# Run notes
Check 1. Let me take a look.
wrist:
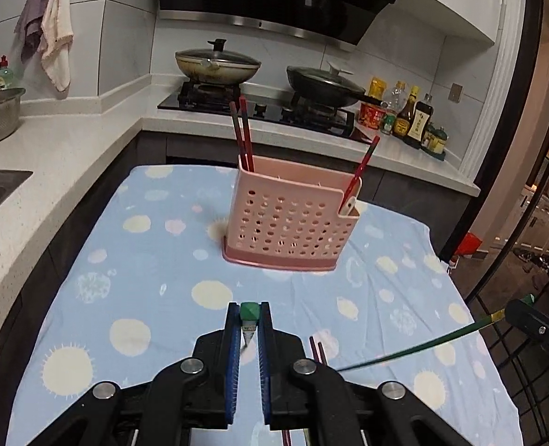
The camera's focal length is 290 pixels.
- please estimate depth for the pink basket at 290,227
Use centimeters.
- Roughly 39.3 cm.
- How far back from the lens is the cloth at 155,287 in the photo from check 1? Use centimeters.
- Roughly 34.1 cm.
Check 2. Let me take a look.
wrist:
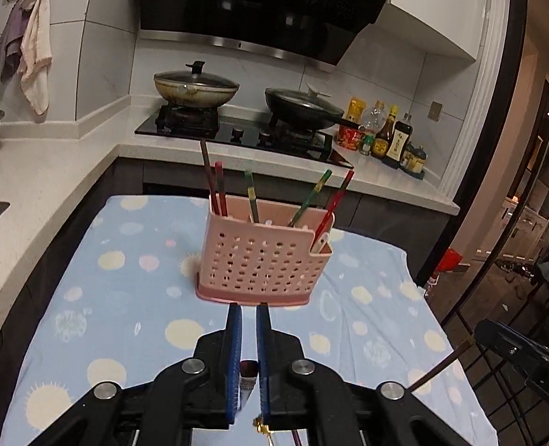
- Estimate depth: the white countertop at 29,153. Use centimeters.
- Roughly 53.3 cm.
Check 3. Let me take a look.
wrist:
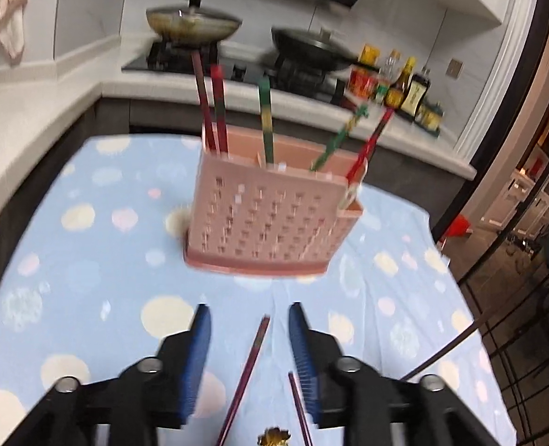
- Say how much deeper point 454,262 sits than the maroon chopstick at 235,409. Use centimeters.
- Roughly 175.4 cm.
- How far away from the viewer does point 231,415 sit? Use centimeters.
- Roughly 20.5 cm.
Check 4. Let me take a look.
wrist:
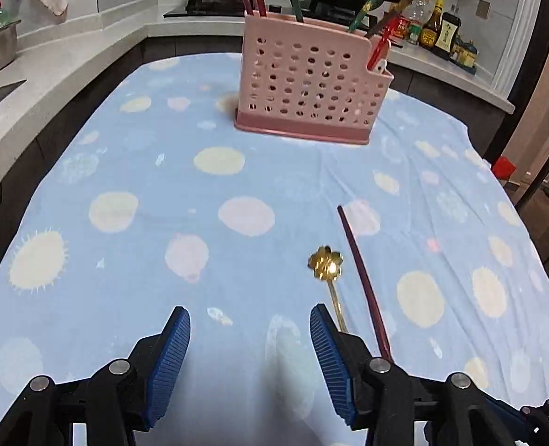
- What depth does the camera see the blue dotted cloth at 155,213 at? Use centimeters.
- Roughly 23.6 cm.
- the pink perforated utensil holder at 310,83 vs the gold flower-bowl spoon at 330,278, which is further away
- The pink perforated utensil holder.
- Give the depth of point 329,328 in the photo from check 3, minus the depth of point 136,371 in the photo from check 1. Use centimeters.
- 6.4 cm.
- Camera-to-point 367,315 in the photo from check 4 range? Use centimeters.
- Roughly 20.6 cm.
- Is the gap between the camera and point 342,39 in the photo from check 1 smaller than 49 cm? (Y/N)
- N.
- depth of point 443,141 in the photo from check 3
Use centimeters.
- Roughly 111.4 cm.
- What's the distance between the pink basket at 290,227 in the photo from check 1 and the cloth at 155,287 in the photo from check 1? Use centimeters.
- Roughly 19.8 cm.
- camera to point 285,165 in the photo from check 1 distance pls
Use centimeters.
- Roughly 40.6 cm.
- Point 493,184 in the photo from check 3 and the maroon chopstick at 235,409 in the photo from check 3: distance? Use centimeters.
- Roughly 258.7 cm.
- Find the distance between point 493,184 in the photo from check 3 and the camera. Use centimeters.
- Roughly 189.9 cm.
